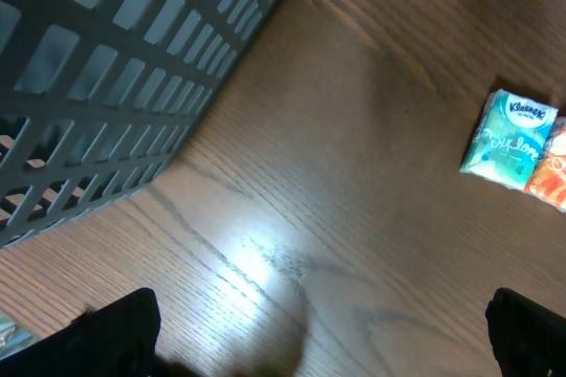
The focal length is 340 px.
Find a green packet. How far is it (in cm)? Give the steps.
Location: (517, 122)
Opposite edges: (494, 180), (524, 97)
Span in the image = sqrt((524 - 494)**2 + (180 - 97)**2) = 88 px
Real span ~ 7.2 cm
Distance = focal length * real span / span in the image = 340 * 7.2 / 88 = 27.8 cm
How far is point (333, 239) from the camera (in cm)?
33.1
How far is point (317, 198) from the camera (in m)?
0.328
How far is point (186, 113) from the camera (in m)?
0.282
